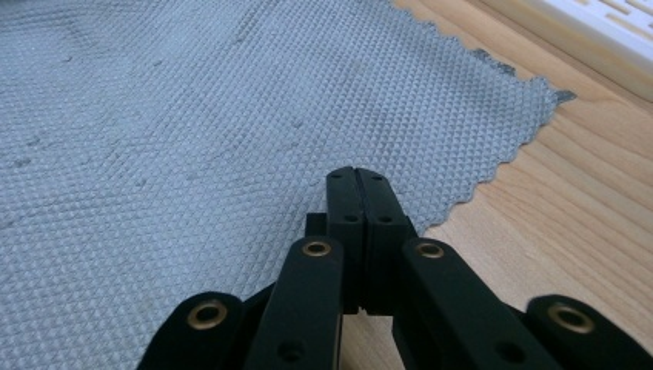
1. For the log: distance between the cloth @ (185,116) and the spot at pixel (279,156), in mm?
~41 mm
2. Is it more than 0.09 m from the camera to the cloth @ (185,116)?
Yes
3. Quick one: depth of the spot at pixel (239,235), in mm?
~96 mm
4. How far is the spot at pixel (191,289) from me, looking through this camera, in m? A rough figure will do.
~0.09 m
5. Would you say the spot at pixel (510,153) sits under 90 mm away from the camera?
No
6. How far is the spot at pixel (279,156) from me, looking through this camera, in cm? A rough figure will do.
~11 cm
